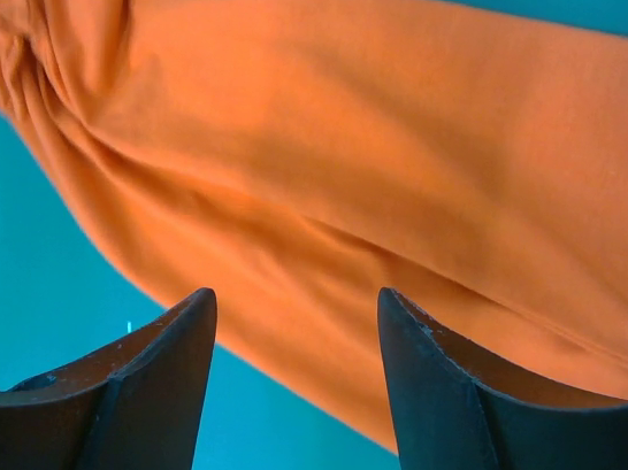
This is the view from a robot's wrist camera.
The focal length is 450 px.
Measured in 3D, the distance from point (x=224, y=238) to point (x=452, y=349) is 170 mm.
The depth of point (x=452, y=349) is 94 mm.
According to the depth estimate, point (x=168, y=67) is 241 mm from the camera.
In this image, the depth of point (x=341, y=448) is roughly 241 mm.
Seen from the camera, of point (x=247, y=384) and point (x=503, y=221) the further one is point (x=247, y=384).
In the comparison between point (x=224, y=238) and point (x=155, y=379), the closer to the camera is point (x=155, y=379).
